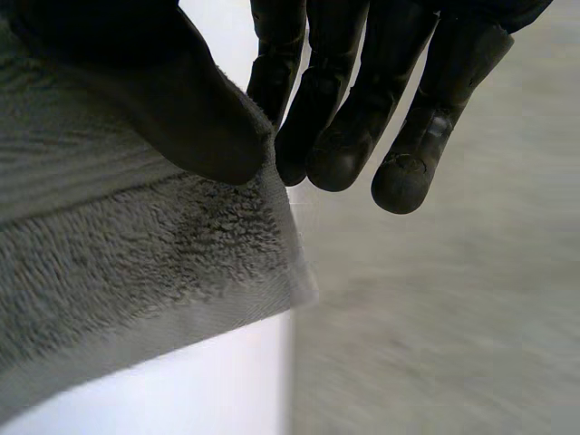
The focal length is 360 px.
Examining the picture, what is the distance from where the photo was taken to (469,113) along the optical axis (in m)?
0.558

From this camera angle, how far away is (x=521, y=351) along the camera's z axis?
39.8 cm

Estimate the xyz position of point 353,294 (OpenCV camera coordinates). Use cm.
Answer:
(9.4, 11.2, 50.2)

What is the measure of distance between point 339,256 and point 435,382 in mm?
205

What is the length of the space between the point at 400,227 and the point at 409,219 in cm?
1.7

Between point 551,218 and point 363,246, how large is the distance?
23.8 cm

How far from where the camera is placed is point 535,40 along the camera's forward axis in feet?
1.879

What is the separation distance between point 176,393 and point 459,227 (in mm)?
402

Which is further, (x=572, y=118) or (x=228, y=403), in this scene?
(x=572, y=118)

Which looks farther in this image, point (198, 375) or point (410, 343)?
point (410, 343)

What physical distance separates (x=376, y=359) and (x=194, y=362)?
0.245 meters

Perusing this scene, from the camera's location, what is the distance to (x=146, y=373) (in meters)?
0.266

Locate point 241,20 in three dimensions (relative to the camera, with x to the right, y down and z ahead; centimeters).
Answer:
(-6.7, -28.5, 52.1)

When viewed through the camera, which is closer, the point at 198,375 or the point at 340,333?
the point at 198,375

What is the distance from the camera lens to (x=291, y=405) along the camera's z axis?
0.466 m

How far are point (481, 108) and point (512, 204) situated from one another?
0.570ft

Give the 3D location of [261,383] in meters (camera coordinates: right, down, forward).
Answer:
(-0.030, 0.199, 0.418)

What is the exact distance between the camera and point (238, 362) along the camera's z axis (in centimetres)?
38.2

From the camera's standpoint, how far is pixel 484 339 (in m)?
0.417

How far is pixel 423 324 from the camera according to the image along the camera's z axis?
0.449m

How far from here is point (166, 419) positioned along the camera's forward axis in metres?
0.281
